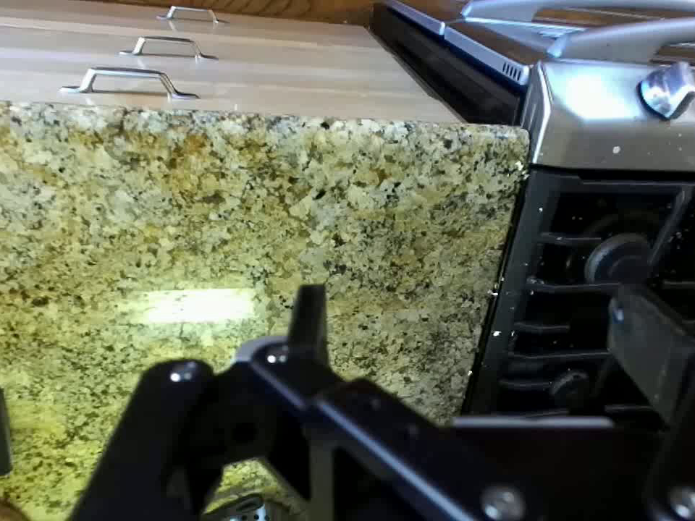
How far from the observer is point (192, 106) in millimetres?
508

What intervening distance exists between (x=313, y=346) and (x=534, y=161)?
0.450 metres

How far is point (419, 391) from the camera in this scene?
66.9cm

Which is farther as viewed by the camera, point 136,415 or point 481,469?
point 136,415

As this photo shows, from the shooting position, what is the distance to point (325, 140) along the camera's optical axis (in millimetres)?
490

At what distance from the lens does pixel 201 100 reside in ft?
1.750

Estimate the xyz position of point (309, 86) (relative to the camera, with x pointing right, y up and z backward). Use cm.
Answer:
(-4.7, 21.8, -66.8)

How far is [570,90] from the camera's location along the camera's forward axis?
1.658ft

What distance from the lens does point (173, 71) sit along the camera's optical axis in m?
0.666

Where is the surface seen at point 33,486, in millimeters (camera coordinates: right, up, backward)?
(-372, -269, -649)

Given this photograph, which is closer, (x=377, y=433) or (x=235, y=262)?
(x=377, y=433)

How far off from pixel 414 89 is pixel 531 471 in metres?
0.684

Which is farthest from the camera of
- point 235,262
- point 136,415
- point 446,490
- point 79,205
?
point 235,262

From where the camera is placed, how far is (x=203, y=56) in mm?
770

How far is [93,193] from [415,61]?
663 millimetres

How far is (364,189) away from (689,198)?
347 millimetres

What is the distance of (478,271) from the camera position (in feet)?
1.923

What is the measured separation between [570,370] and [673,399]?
1.922 feet

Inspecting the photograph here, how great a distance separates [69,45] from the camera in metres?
0.759

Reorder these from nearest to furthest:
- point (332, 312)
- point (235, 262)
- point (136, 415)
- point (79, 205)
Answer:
point (136, 415), point (79, 205), point (235, 262), point (332, 312)

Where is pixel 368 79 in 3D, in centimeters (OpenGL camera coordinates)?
(3.0, 25.2, -74.0)

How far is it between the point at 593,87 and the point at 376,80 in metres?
0.319

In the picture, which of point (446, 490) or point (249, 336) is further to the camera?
point (249, 336)
